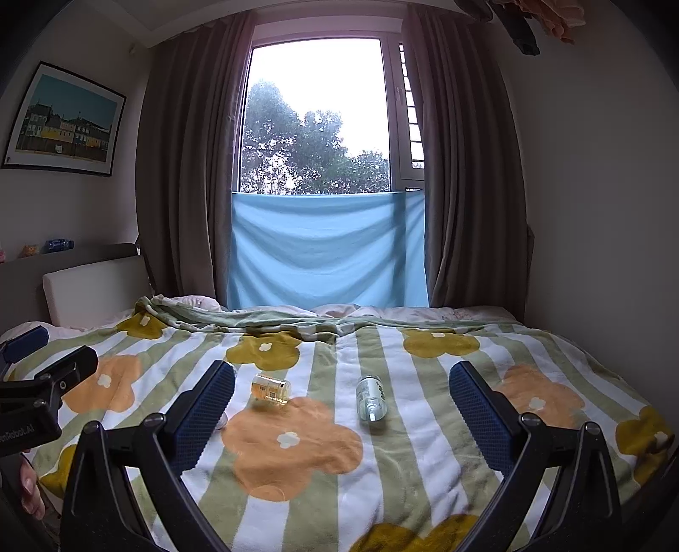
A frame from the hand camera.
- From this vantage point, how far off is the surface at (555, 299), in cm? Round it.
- Estimated at 90 centimetres.
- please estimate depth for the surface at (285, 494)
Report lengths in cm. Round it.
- 31 centimetres or so.
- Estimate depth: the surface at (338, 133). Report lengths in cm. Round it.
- Depth: 127 centimetres.
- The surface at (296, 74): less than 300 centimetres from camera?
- Yes.
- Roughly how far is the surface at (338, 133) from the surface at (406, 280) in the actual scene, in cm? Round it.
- Just about 91 centimetres.
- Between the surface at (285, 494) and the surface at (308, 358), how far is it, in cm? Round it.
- Close to 47 centimetres.
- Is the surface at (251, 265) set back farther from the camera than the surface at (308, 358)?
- Yes.
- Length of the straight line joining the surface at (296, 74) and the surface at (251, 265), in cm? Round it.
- roughly 122 centimetres
